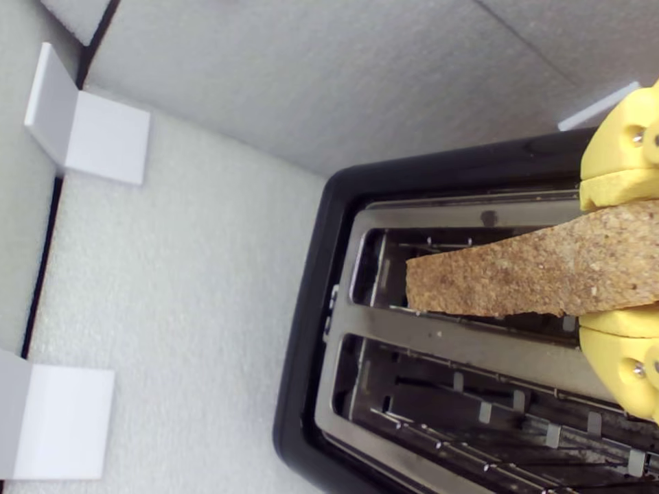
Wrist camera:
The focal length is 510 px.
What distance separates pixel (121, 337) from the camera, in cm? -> 38.0 cm
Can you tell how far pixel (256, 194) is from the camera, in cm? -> 50.5 cm
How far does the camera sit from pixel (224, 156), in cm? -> 49.4 cm
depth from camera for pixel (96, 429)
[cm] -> 34.5 cm
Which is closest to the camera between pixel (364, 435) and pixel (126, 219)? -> pixel (364, 435)
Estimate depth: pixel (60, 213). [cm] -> 38.5 cm
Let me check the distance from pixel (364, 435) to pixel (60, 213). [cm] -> 27.8 cm
